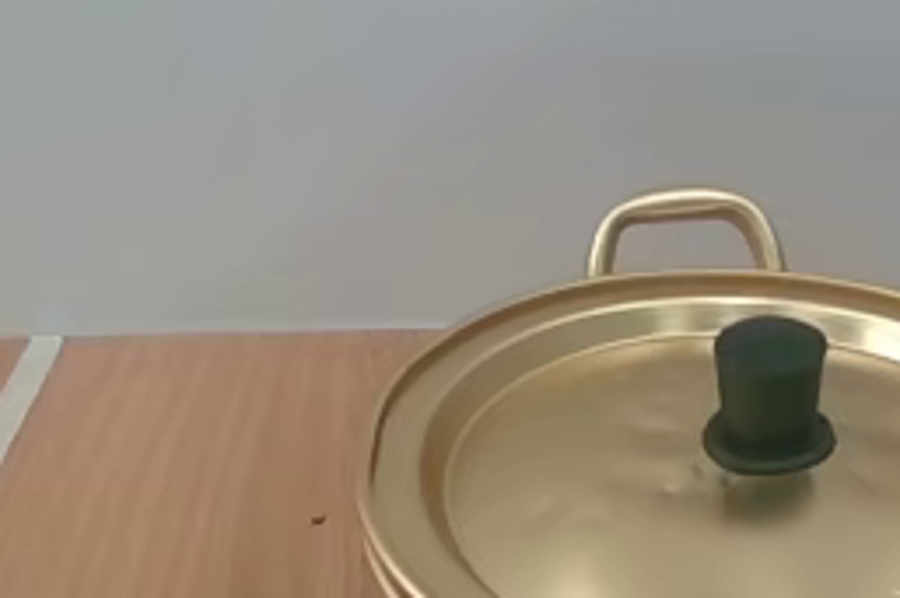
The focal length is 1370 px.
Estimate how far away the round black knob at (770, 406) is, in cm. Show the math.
Actual size ≈ 3.2 cm
Opposite edges: (770, 316), (770, 473)
Size in the image = 473 − 316 = 157 px
Depth = focal length × actual size ÷ size in the image = 1370 × 3.2 ÷ 157 = 27.9 cm
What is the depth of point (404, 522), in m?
0.268
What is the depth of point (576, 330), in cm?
33.9
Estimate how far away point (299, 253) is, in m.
0.476
